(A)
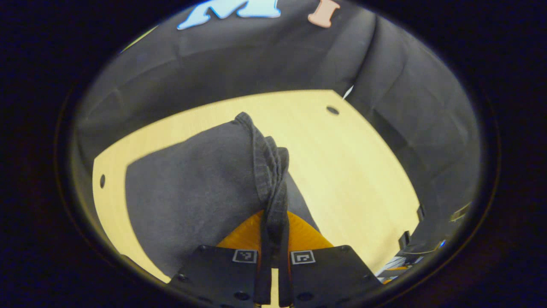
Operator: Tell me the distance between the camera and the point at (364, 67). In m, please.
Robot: It's about 0.504 metres away.
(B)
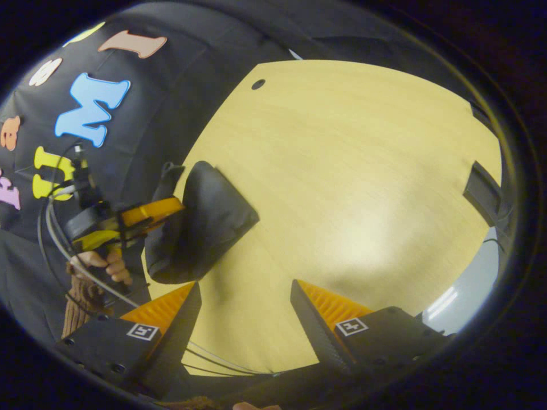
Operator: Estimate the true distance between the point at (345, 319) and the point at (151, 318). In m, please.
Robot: Just about 0.114 metres.
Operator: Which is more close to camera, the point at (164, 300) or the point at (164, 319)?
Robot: The point at (164, 319) is closer to the camera.
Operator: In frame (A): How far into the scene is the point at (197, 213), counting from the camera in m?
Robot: I'd say 0.129 metres.
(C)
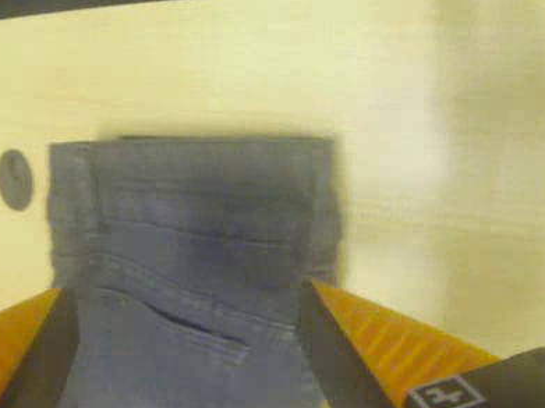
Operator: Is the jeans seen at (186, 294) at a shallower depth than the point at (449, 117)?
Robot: no
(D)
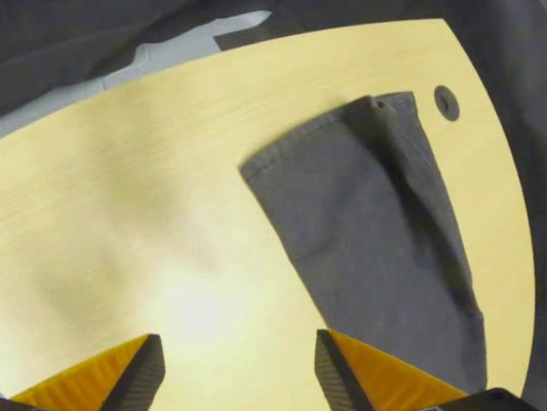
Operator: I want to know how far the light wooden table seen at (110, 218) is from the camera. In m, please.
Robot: The camera is 0.265 metres from the light wooden table seen at (110, 218).
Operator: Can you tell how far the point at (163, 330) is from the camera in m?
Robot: Maybe 0.280 metres.
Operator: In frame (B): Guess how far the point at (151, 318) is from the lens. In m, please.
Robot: 0.068 metres.
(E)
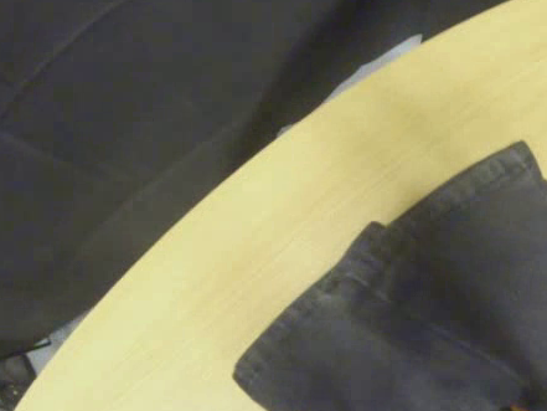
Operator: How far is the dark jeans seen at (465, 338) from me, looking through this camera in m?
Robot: Around 0.204 metres.
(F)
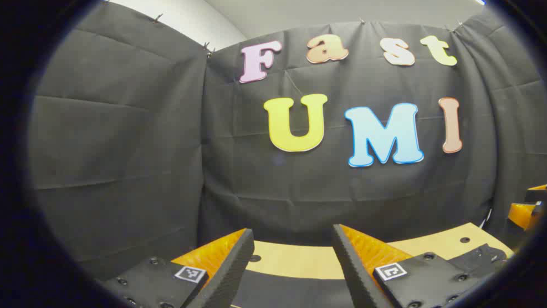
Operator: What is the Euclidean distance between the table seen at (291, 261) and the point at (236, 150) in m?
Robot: My estimate is 0.595 metres.
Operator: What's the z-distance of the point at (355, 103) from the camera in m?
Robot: Around 0.625 metres.
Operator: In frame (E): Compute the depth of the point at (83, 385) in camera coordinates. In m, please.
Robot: 0.309 metres from the camera.
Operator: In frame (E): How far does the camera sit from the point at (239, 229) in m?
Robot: It's roughly 0.282 metres from the lens.
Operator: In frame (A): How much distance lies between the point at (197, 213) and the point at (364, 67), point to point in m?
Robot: About 0.991 metres, straight-line.
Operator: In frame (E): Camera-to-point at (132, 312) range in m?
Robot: It's about 0.301 metres away.
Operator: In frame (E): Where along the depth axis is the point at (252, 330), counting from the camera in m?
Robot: Estimated at 0.261 metres.
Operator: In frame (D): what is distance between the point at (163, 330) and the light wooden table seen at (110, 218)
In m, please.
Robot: Somewhere around 0.130 metres.
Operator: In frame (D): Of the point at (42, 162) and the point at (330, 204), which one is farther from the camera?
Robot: The point at (330, 204).
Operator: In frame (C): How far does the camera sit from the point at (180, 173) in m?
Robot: Somewhere near 0.242 metres.
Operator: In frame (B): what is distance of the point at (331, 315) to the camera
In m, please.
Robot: Close to 0.088 metres.
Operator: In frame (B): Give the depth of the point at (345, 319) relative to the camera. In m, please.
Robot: Approximately 0.081 metres.
